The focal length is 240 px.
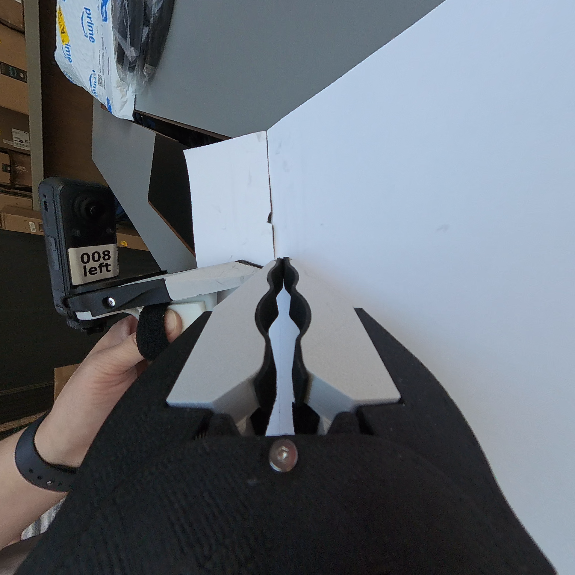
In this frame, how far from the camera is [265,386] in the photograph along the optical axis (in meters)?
0.076

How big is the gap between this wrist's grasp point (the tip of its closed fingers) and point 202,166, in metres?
0.112

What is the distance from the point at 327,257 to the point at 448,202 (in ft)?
0.192

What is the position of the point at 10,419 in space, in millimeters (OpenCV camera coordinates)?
(-2968, 1417, 2586)

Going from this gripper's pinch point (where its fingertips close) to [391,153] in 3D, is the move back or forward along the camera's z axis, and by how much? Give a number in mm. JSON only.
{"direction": "back", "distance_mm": 52}

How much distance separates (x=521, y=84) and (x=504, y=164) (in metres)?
0.022

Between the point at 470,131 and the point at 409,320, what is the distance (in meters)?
0.069

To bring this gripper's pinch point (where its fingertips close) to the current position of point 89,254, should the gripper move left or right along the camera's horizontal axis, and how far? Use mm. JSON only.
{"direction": "left", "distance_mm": 161}

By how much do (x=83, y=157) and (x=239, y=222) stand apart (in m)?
2.957

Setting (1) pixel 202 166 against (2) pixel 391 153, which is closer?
(2) pixel 391 153

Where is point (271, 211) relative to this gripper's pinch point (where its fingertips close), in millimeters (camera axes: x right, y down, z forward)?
(-9, -36, 5)

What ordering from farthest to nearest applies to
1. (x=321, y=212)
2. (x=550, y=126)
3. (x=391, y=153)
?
(x=321, y=212)
(x=391, y=153)
(x=550, y=126)

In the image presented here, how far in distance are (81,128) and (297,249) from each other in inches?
117.46

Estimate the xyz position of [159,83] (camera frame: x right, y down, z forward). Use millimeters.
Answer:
(-170, -271, 320)

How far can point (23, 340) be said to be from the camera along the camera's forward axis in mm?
2429

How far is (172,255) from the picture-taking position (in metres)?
0.304

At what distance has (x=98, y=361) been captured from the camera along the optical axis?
0.530 ft

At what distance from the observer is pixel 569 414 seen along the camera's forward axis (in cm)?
6.8

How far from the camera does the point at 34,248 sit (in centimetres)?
213.2

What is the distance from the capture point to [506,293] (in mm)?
75

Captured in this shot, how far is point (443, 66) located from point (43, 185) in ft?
0.803

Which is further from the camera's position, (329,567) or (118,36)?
(118,36)

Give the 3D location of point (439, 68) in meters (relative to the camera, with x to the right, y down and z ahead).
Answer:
(0.055, -0.079, 0.087)

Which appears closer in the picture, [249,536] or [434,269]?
[249,536]

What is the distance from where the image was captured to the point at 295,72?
14.7 centimetres

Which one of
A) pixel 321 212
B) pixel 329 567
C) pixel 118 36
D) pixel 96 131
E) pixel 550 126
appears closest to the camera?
pixel 329 567

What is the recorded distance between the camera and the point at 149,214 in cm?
37.0
